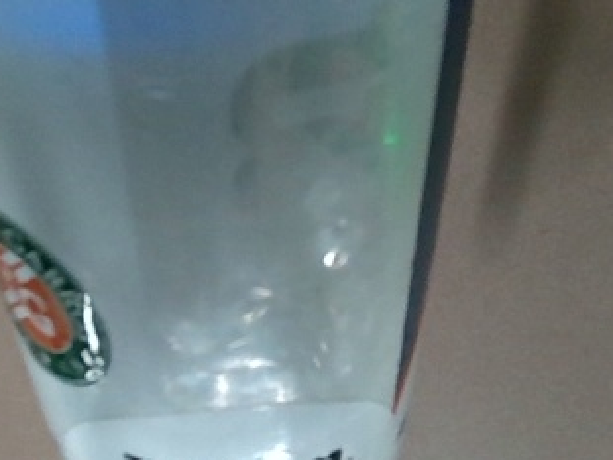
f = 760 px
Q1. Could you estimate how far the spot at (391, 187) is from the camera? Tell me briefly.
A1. Estimated at 91 millimeters.

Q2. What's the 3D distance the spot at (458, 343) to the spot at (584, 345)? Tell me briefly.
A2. 34 millimeters or so.

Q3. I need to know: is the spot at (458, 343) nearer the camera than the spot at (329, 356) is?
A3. No

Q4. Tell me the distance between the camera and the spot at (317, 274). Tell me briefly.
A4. Roughly 93 millimeters from the viewpoint.

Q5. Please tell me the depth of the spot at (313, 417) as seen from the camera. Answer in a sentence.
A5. That's 110 millimeters.

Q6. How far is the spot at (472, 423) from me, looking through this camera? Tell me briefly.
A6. Around 225 millimeters.

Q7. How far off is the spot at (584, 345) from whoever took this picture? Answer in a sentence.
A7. It's 204 millimeters away.

